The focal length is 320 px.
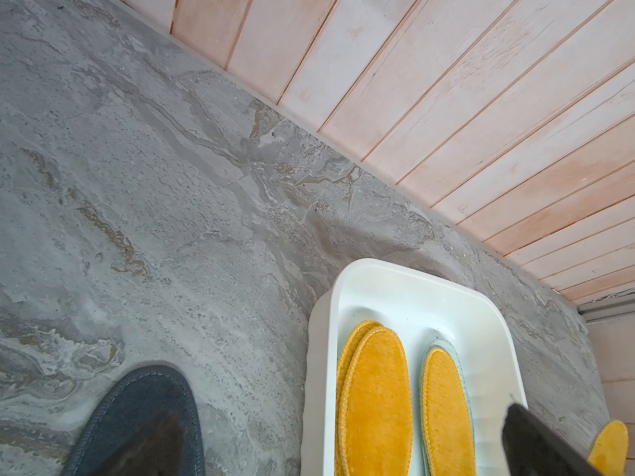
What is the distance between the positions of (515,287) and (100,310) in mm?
566

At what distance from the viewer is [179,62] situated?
35.1 cm

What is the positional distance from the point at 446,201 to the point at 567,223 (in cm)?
20.3

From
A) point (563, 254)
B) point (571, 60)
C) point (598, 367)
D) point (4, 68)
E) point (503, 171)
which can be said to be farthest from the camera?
point (598, 367)

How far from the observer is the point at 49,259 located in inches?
9.32

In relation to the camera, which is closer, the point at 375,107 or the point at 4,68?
the point at 4,68

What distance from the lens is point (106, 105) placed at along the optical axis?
29.6 centimetres

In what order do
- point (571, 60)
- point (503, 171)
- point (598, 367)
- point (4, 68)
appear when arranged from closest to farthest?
point (4, 68)
point (571, 60)
point (503, 171)
point (598, 367)

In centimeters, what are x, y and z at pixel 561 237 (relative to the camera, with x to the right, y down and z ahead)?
(41.9, -0.1, 52.2)

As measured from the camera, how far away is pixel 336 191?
1.299 feet

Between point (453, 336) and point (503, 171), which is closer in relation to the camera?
point (453, 336)

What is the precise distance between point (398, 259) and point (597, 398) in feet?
1.597

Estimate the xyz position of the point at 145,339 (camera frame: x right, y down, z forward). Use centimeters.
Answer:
(-12.4, 6.9, 24.6)

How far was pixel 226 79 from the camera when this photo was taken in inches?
14.73

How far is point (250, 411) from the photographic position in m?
0.262

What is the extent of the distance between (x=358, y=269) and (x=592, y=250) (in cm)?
52.0

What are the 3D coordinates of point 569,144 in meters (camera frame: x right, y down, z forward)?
(0.328, -0.114, 0.394)

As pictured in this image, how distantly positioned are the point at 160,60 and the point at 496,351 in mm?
463

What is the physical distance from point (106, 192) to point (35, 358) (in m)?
0.118

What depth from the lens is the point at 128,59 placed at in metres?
0.324

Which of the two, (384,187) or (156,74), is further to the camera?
(384,187)

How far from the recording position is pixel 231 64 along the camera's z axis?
399 mm

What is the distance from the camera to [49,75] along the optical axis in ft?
0.928
